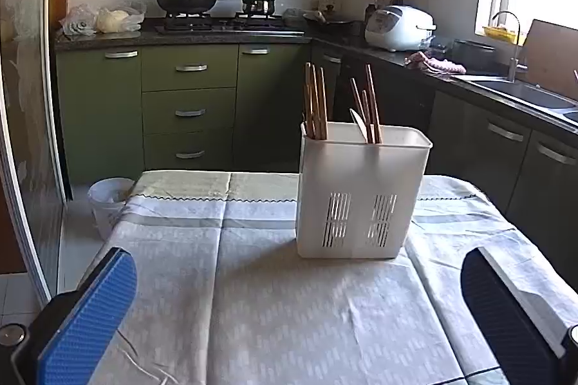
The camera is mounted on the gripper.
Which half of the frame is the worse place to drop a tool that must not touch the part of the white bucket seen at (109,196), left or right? left
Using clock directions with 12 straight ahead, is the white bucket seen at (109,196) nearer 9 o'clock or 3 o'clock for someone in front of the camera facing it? 3 o'clock
